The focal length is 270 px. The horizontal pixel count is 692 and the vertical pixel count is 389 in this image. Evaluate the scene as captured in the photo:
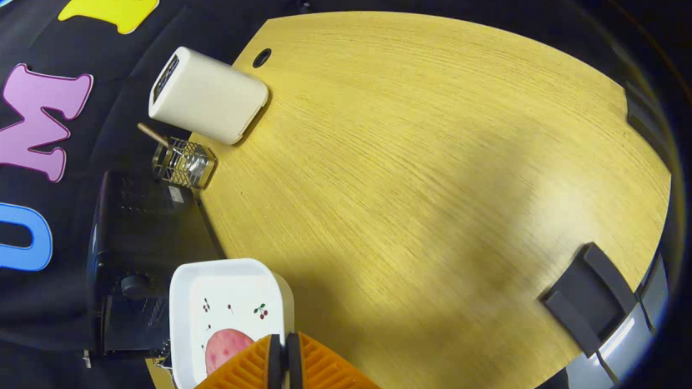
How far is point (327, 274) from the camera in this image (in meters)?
0.265

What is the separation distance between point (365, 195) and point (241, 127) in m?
0.251

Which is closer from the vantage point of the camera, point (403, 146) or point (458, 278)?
point (458, 278)

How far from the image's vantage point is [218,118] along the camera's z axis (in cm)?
35.8

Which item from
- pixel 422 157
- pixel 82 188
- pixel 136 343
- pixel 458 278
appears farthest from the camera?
pixel 82 188

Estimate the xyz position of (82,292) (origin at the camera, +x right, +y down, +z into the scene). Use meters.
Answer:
(-0.983, 0.406, 0.606)

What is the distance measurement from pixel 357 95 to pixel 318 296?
25.7cm

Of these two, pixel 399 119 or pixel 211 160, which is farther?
pixel 211 160

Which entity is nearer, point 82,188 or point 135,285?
point 135,285

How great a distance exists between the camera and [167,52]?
0.546 m

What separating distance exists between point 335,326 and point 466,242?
154mm

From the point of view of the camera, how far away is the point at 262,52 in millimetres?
477

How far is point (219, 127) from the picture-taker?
0.371 meters

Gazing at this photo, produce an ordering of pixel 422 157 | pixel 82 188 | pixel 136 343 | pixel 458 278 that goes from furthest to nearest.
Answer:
pixel 82 188 > pixel 136 343 > pixel 422 157 > pixel 458 278

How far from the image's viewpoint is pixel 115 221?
246mm

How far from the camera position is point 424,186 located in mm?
230

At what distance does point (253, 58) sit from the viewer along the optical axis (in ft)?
1.615

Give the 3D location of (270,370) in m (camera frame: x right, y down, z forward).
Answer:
(-0.028, 0.086, 0.091)

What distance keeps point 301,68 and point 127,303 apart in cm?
46.3

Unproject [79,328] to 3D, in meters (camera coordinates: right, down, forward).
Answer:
(-1.118, 0.640, 0.598)

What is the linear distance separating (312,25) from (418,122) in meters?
0.324

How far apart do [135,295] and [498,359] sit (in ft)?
1.236

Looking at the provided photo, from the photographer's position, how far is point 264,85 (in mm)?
398
